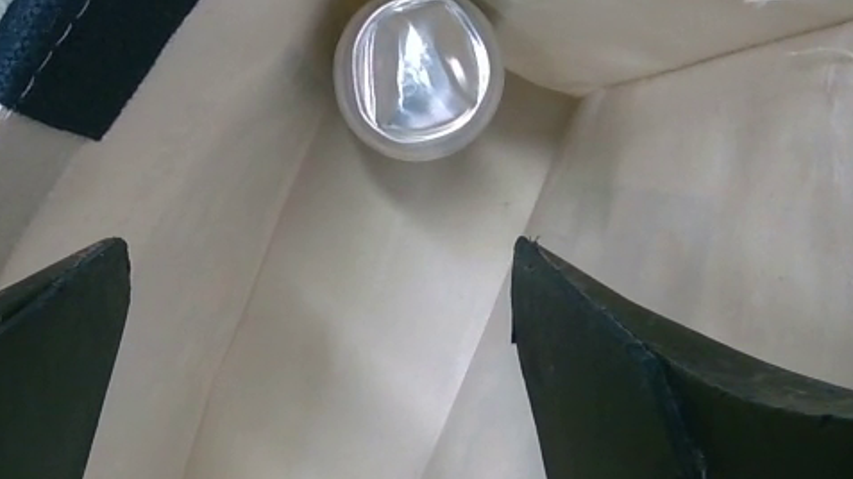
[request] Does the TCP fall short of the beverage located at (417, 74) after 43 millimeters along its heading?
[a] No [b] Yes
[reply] b
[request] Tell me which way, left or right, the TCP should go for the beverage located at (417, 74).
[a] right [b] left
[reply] a
